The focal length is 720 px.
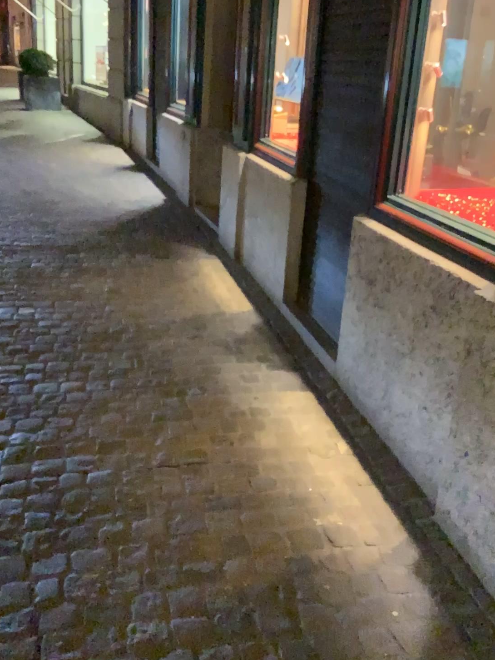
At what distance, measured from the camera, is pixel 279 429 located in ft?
9.29

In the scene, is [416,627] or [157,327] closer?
[416,627]

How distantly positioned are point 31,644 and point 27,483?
70 cm

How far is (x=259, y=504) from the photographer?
2351 mm

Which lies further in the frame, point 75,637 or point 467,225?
point 467,225

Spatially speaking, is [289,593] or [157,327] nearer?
[289,593]

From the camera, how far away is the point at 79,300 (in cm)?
408

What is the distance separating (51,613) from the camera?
186 centimetres

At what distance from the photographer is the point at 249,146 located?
482 cm

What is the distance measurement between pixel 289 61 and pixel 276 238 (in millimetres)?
1108

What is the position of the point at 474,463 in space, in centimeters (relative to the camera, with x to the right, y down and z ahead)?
(65, 38, 207)

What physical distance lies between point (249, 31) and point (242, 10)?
0.17 metres

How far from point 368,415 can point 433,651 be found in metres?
1.19

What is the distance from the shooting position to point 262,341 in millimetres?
3693

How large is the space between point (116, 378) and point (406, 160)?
5.00ft

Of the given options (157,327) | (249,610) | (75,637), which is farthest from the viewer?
(157,327)

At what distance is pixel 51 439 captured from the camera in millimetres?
2657

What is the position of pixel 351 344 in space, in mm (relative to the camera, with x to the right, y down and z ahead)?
(444, 62, 3088)

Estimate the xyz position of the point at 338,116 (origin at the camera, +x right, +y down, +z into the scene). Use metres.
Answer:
(0.43, -1.03, 3.47)

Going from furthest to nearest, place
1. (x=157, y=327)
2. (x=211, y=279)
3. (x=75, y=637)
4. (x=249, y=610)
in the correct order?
(x=211, y=279), (x=157, y=327), (x=249, y=610), (x=75, y=637)

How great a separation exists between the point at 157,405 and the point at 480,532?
1.40 metres

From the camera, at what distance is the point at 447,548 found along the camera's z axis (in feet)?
7.09

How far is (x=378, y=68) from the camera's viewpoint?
9.72ft
